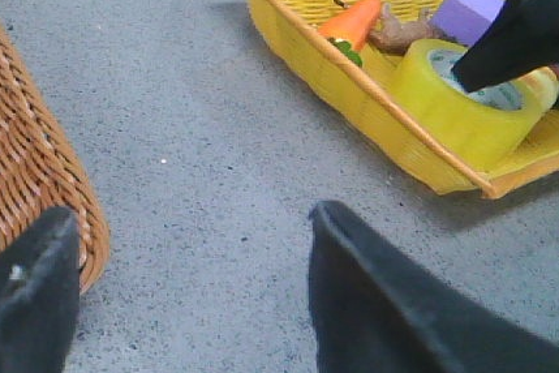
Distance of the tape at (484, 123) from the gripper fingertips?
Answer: Roughly 16.0 inches.
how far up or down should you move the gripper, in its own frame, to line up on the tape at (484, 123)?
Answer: 4.3 inches down.
